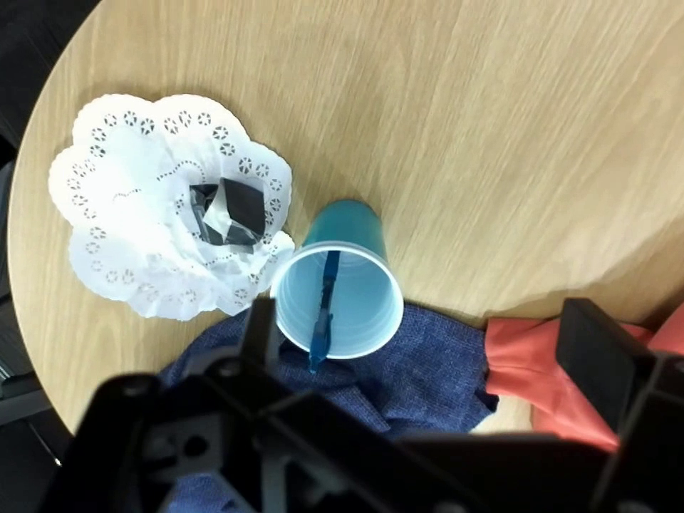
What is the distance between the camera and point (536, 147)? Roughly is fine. 17 inches
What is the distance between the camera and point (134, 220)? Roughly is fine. 19 inches
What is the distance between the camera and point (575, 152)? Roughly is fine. 17 inches
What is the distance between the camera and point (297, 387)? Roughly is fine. 21 inches
